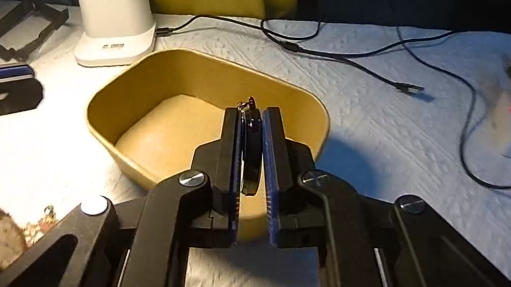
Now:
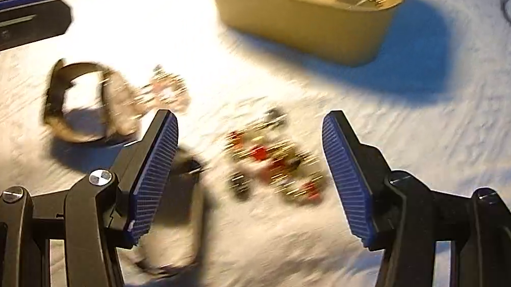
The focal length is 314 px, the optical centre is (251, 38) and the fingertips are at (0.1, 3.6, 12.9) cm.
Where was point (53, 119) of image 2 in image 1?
out of view
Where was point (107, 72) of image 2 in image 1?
out of view
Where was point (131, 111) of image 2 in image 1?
[19, 249]
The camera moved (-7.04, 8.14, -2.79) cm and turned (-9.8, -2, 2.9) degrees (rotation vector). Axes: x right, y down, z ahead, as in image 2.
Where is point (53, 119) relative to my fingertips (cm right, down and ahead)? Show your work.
In image 1: out of view, so can't triangulate
Depth by eye ≈ 17.9 cm
Right of the camera ≈ -13.5 cm
Down from the camera ≈ 5.6 cm
From the fingertips = (right, down, depth) − fingertips = (-13.5, 5.6, 17.9) − (0.1, 3.6, 12.9) = (-13.6, 2.0, 5.0) cm
Would the fingertips close on that exact spot? no
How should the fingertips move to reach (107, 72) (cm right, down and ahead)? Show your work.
In image 1: out of view, so can't triangulate
Depth by eye ≈ 17.8 cm
Right of the camera ≈ -8.8 cm
Down from the camera ≈ 2.1 cm
From the fingertips = (right, down, depth) − fingertips = (-8.8, 2.1, 17.8) − (0.1, 3.6, 12.9) = (-8.9, -1.5, 4.9) cm
Would the fingertips close on that exact spot? no
